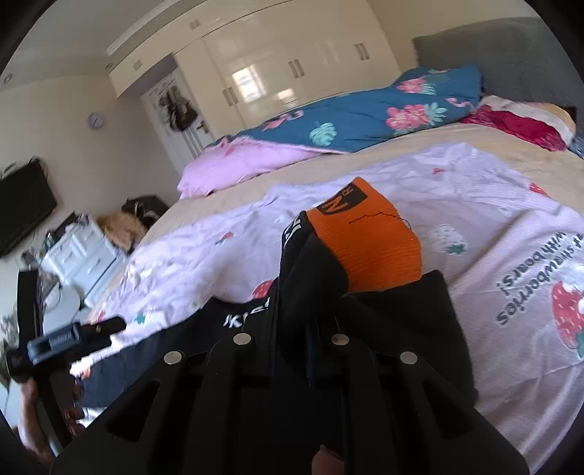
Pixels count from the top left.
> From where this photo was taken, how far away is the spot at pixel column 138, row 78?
Estimated at 182.2 centimetres.
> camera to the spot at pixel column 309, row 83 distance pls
Roughly 204.5 centimetres from the viewpoint.
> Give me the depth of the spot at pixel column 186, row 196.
The spot at pixel column 186, row 196 sits about 133.3 centimetres away.
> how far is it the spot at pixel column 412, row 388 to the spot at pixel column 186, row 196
Around 150.8 centimetres, point to point.
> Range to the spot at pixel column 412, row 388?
4.9 centimetres or so.
